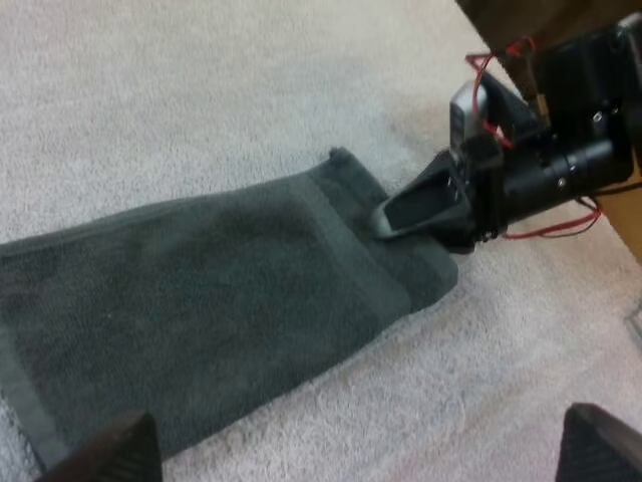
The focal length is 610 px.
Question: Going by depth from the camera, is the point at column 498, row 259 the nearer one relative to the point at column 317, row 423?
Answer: no

